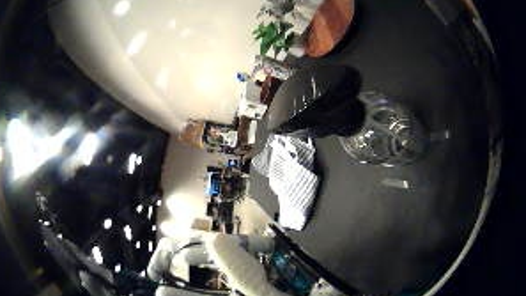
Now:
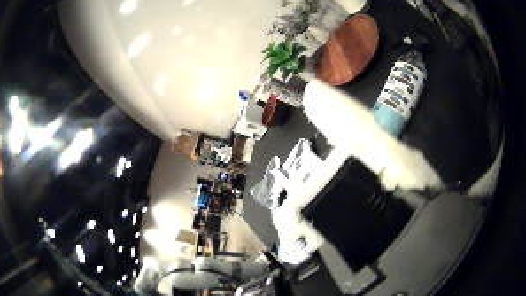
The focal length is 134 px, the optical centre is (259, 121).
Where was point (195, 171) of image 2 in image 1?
[205, 159]
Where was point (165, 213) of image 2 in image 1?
[179, 204]
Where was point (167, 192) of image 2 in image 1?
[179, 183]
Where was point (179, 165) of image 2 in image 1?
[189, 155]
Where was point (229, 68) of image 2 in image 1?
[226, 53]
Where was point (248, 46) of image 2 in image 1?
[243, 31]
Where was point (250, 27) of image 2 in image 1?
[241, 12]
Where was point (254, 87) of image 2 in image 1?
[251, 68]
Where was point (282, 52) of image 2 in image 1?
[270, 31]
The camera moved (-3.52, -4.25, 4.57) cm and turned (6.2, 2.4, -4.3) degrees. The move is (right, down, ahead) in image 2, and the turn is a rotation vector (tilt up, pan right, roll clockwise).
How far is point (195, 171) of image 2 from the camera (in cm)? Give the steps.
Match in image 1: (205, 159)
Lens distortion: too large to triangulate
Estimated depth ≈ 527.1 cm
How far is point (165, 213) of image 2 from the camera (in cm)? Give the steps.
Match in image 1: (179, 204)
Lens distortion: too large to triangulate
Estimated depth ≈ 411.2 cm
